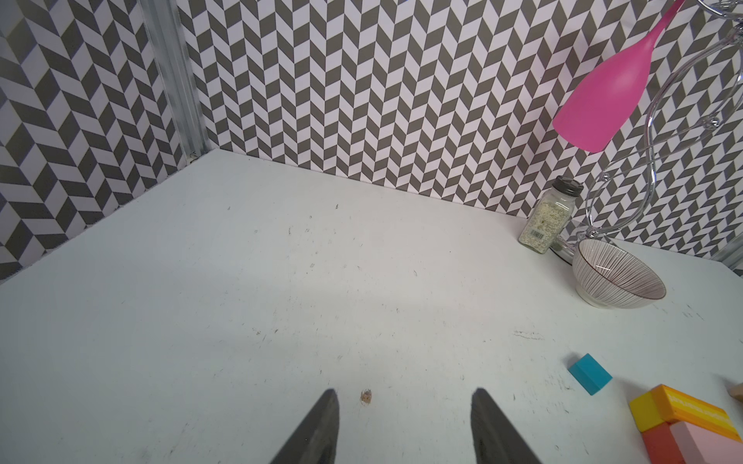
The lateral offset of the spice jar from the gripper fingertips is 24.4 cm right.
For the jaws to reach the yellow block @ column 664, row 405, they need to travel 24.9 cm right, 13.9 cm down and 9.4 cm forward.
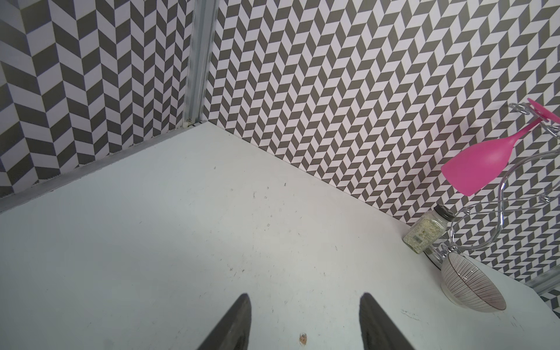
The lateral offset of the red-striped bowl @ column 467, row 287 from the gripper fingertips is 30.3 cm right.
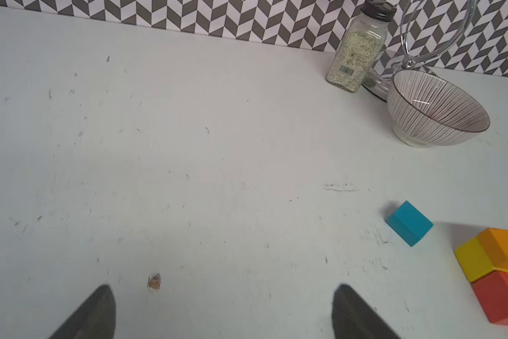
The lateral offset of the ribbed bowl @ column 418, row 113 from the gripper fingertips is 23.0 cm right.
